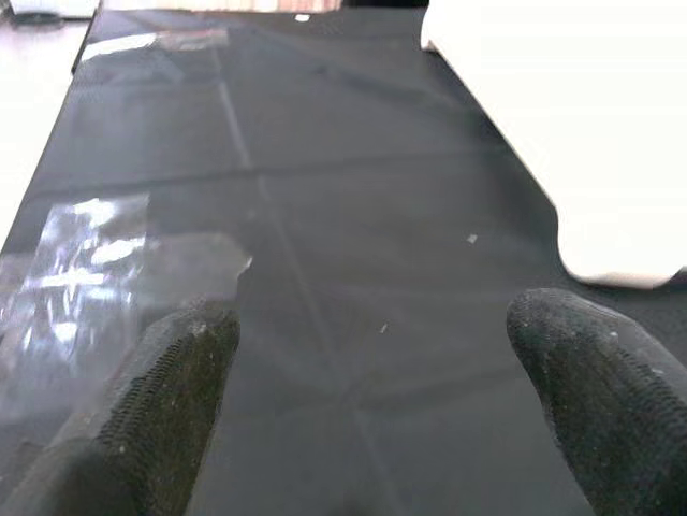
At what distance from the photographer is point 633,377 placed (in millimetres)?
65

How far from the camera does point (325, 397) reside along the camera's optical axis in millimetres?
214

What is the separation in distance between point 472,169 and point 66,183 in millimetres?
302

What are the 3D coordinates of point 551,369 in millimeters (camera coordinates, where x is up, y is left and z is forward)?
(-22, -40, 85)

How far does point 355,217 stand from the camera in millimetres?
303

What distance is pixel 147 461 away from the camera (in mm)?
62

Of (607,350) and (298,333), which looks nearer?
(607,350)

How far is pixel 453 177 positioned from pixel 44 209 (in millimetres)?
288

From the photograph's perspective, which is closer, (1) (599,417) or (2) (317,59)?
(1) (599,417)

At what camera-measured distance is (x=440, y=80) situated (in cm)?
46.2

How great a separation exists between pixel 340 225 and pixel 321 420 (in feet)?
0.440

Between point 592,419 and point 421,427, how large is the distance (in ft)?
0.474

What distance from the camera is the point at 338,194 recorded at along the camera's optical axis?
1.050ft

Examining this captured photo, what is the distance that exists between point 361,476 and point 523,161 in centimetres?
28.1

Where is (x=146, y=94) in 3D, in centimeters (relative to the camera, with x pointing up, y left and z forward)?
(14.7, 17.9, 38.9)

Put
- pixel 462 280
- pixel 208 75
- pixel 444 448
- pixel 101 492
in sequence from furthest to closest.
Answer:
pixel 208 75, pixel 462 280, pixel 444 448, pixel 101 492

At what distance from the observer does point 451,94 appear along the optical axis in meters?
0.444

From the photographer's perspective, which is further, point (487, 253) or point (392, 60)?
point (392, 60)

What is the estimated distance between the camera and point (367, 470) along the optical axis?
0.629 ft

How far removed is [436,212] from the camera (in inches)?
12.41

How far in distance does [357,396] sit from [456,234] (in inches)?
5.41

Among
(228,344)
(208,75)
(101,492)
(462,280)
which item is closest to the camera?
(101,492)

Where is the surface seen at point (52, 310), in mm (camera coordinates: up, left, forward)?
(-27, 154, 227)
